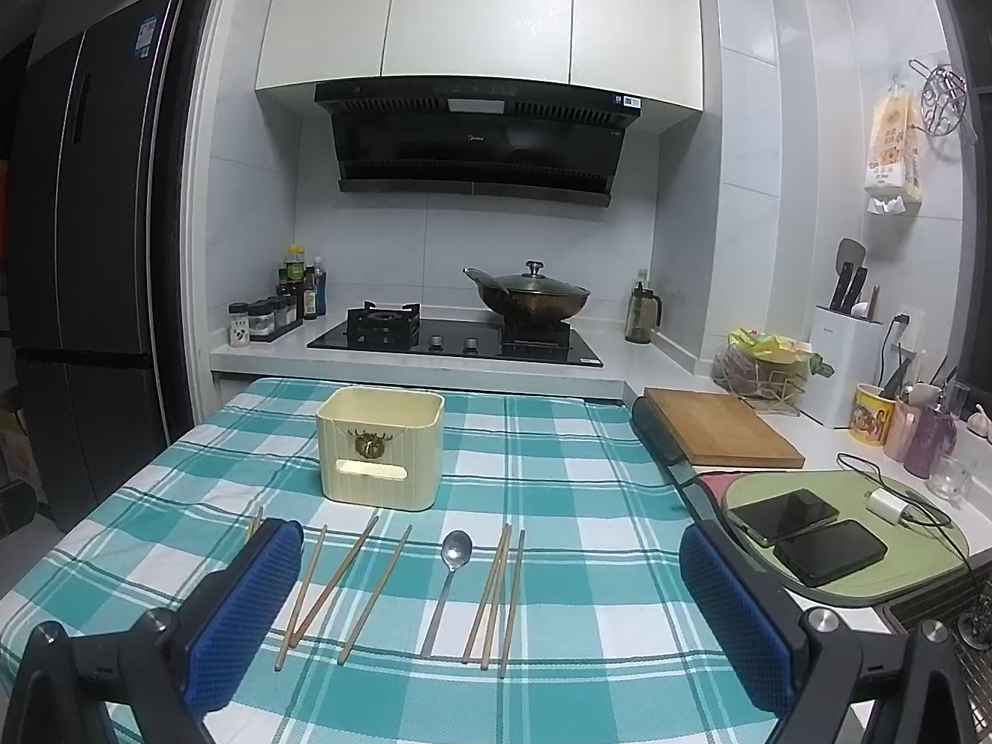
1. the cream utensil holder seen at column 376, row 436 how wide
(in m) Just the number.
0.163
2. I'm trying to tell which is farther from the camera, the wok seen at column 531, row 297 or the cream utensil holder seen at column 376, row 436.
wok
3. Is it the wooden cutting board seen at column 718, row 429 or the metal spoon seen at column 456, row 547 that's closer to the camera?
metal spoon
